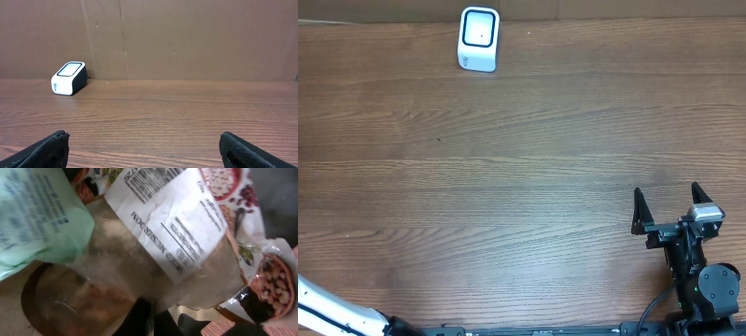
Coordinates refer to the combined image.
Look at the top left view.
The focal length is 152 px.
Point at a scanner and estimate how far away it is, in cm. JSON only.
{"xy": [69, 78], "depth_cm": 52.7}
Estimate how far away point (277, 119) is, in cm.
38.4
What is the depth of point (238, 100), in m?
0.471
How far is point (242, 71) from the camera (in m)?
0.592
